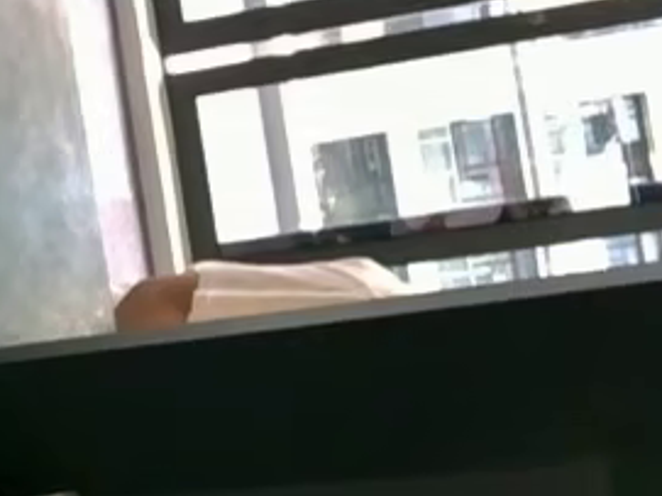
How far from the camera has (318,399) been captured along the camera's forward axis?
0.298 metres

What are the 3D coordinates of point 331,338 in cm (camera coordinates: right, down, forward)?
(0.0, 2.4, 29.5)

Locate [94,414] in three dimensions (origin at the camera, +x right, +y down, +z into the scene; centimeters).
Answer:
(-6.9, 4.8, 31.2)

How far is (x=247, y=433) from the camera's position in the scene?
303 millimetres

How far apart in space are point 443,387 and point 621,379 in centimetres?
4.6

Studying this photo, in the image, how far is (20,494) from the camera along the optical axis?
31.9cm

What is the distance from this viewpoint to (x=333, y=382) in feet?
0.973

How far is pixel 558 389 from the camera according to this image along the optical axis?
11.17 inches

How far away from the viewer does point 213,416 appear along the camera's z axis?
305 millimetres

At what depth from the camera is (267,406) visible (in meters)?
0.301

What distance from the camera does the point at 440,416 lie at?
0.955 ft

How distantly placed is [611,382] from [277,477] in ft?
0.310

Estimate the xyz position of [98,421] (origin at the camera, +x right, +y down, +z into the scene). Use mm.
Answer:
(-68, 50, 312)

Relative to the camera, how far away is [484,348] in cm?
28.7
